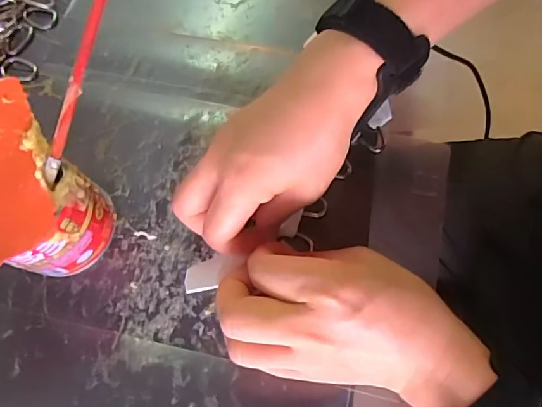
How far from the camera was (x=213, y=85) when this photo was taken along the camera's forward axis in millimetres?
336

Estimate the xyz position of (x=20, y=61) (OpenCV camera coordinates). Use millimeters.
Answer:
(-195, -111, 356)

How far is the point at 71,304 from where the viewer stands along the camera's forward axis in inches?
11.72

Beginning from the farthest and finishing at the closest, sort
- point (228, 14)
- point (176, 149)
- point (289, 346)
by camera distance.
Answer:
1. point (228, 14)
2. point (176, 149)
3. point (289, 346)

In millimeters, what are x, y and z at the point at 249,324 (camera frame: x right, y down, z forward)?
(-10, 59, 234)

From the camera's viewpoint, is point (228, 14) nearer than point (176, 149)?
No

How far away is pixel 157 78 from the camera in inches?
13.45

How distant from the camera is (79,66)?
247 millimetres

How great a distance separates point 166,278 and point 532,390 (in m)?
0.209

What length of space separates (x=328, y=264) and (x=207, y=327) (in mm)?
94

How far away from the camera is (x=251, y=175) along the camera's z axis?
0.776 ft

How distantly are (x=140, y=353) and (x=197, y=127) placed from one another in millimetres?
151

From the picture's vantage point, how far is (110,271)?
302 mm

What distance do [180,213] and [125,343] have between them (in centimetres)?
8.5

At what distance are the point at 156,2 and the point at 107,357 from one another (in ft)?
0.873

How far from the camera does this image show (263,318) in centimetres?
23.3

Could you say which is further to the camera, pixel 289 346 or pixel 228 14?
pixel 228 14

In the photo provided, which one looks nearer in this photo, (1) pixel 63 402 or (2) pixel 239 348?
(2) pixel 239 348

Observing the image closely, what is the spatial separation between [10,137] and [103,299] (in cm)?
11.1

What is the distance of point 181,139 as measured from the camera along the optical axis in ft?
1.058

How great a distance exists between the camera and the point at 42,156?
244mm

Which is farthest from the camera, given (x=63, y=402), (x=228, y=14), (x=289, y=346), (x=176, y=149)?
(x=228, y=14)

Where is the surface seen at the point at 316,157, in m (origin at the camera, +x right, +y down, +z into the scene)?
(0.024, -0.024, 0.238)
